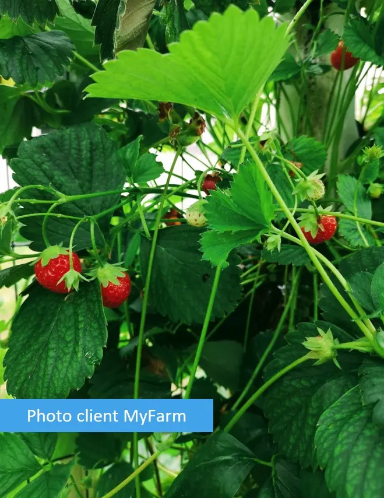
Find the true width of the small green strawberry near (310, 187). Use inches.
about 0.6 inches
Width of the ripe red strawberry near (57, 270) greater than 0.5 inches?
yep
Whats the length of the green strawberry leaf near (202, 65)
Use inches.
about 3.7 inches
